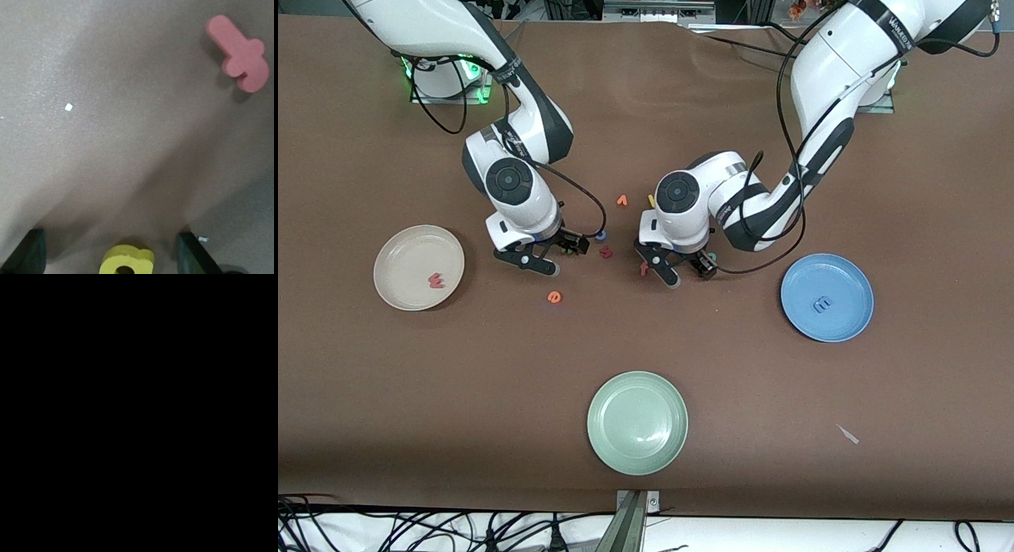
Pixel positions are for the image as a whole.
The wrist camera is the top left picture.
<question>Lateral offset, tool tip to the pink foam letter seen at (x=237, y=55)?</question>
<answer>My estimate is 5 cm right.</answer>
<question>quick one: wrist camera frame, up or down for the fingers to point at the pink foam letter seen at (x=237, y=55)</question>
<answer>Shift up, then it points at the pink foam letter seen at (x=237, y=55).</answer>
